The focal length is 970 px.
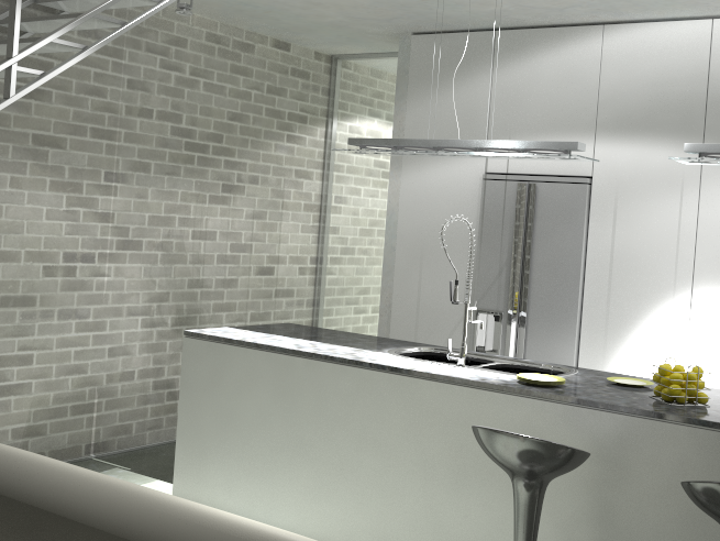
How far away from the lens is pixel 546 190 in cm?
616

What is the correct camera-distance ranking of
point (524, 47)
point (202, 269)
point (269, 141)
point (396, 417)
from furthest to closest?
point (269, 141) → point (202, 269) → point (524, 47) → point (396, 417)

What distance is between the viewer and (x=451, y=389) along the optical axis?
4.43 m

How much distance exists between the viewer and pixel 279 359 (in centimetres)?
501

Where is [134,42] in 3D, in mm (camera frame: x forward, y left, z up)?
(6342, 1465, 1485)

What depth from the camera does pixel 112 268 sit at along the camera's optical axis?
6.38 metres

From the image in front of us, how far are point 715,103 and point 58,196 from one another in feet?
13.0

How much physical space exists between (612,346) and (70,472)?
358 centimetres

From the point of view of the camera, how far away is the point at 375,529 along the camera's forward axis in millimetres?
4669

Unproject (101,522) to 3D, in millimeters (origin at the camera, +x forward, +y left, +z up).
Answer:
(3239, 840, -820)

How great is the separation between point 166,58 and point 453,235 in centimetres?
228

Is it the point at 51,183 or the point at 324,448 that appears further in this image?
the point at 51,183

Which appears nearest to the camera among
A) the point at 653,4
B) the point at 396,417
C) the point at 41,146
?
the point at 396,417

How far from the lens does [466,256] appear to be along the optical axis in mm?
6546

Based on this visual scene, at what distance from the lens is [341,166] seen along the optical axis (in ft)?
26.1

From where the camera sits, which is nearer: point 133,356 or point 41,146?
point 41,146

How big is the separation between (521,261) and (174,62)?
8.87 ft

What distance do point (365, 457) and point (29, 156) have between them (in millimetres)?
2745

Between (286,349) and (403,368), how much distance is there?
0.72 metres

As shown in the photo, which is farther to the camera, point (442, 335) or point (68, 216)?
point (442, 335)

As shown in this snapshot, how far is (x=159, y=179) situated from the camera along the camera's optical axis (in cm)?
663

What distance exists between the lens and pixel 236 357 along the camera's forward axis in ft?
17.0

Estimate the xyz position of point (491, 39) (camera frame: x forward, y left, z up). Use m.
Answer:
(6.43, -0.88, 1.54)
